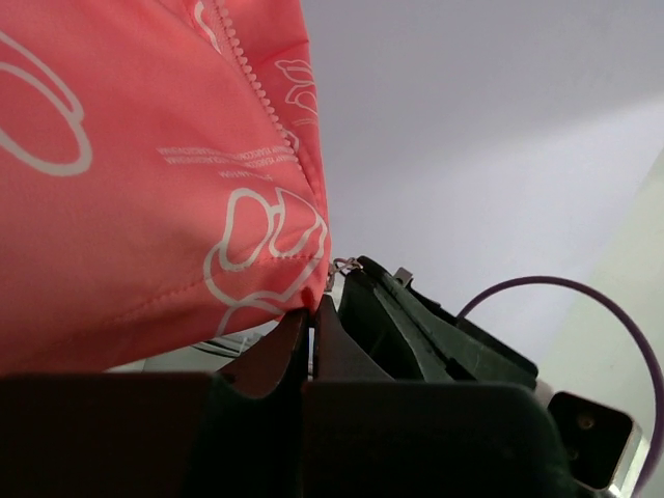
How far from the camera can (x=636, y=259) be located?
2.810ft

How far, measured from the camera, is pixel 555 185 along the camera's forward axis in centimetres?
79.4

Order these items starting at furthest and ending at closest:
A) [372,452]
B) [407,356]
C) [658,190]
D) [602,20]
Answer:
[658,190] > [602,20] > [407,356] > [372,452]

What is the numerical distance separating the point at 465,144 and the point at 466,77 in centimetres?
11.8

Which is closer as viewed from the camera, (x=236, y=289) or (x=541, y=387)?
(x=236, y=289)

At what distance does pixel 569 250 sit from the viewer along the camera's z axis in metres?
0.840

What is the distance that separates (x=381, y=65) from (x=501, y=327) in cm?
60.2

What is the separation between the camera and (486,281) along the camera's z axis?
2.784 ft

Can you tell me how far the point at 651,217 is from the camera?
82.9 cm

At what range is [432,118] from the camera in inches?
29.24

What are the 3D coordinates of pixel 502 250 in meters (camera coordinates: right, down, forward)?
(0.353, -0.002, 0.830)

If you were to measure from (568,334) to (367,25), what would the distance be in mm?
789

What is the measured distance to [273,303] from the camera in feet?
0.430

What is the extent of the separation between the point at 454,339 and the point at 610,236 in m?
0.834

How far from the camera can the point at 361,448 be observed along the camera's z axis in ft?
0.098

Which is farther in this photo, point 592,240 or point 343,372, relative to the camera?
point 592,240

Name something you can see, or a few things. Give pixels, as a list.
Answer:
- cable [540,279]
- teeth [257,86]

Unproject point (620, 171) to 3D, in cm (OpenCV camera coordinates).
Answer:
(57.5, -15.8, 79.4)
